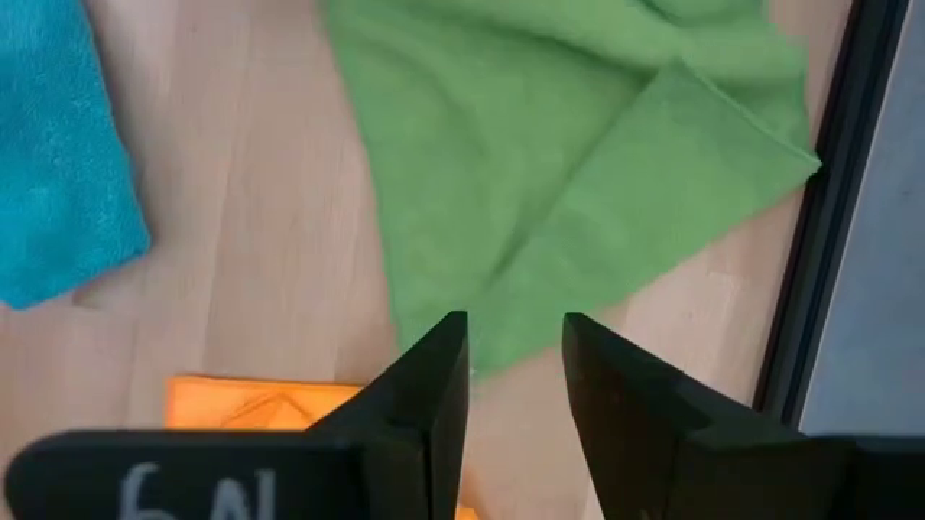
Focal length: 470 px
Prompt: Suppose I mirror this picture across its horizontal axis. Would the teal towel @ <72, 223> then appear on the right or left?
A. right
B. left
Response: B

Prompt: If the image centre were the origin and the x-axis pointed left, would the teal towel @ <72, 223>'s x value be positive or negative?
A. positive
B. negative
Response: A

